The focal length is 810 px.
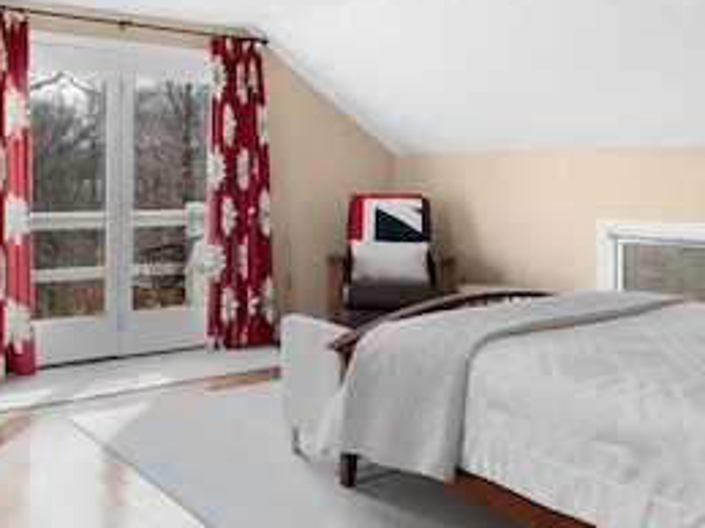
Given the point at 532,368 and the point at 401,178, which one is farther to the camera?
the point at 401,178

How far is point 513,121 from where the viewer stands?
17.0 ft

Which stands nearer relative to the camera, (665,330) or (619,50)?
(665,330)

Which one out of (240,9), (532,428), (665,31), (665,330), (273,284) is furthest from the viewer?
(273,284)

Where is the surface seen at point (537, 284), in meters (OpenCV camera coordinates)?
(1.18, 0.11, 5.50)

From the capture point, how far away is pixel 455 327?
2.80 meters

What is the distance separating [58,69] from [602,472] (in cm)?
377

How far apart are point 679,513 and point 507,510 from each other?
55 centimetres

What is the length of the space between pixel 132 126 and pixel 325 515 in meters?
2.97

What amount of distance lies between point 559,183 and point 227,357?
2.37 meters

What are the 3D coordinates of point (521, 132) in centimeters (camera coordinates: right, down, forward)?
(106, -86, 527)

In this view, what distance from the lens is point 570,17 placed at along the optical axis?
4.03 metres

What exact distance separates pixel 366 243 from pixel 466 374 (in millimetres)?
2772

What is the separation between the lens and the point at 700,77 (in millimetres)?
4105

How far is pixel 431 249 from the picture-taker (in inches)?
231

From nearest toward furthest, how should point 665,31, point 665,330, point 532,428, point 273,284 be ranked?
point 532,428, point 665,330, point 665,31, point 273,284

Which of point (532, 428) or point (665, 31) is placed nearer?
point (532, 428)

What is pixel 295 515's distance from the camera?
2.82 m

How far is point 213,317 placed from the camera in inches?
211

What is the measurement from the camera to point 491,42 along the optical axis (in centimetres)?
448

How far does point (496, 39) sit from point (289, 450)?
247 centimetres

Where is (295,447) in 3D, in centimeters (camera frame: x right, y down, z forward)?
(-25, 73, 341)

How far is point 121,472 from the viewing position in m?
3.18
